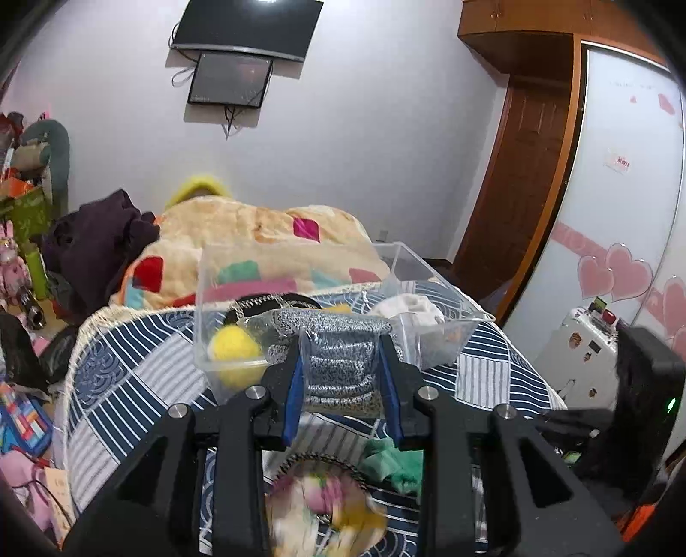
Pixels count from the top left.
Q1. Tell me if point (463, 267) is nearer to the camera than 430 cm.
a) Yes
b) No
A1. a

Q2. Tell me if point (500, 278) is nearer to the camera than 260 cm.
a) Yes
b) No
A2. a

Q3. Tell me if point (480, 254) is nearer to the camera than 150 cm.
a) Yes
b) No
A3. b

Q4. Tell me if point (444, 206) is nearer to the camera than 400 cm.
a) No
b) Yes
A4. b

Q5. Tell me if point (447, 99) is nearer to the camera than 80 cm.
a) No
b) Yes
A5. a

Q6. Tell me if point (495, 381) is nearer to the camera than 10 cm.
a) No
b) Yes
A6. a

